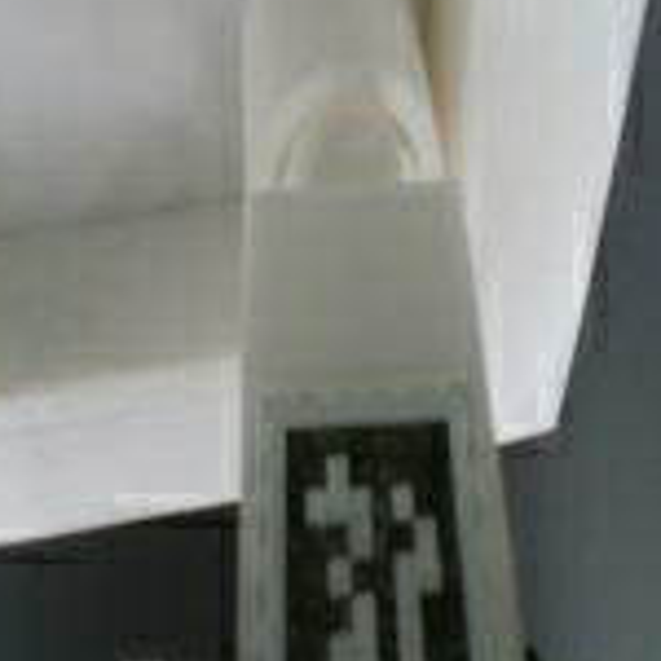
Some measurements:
The point at 636,81 has a depth from the camera of 15.2 cm.
From the look of it, the point at 627,37 is 11.2 cm from the camera.
Measured from the camera, the farther of the point at 359,11 and the point at 41,187 is the point at 41,187.
Behind the point at 354,46, at a greater camera distance, sits the point at 592,486, by 10.7 cm.
The depth of the point at 2,504 is 15.1 cm.
